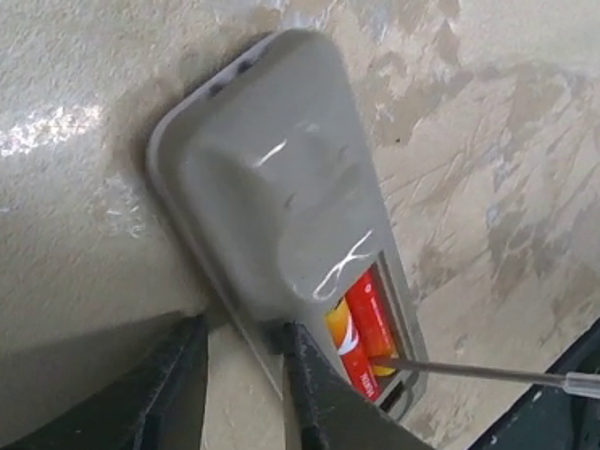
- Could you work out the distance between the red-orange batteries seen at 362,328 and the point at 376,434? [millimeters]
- Approximately 87 mm
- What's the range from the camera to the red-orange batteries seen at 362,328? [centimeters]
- Approximately 16.9 cm
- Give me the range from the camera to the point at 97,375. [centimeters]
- Approximately 13.5 cm
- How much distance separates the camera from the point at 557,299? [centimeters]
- Approximately 32.3 cm
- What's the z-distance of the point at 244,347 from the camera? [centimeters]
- Approximately 16.7 cm
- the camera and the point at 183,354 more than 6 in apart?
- No
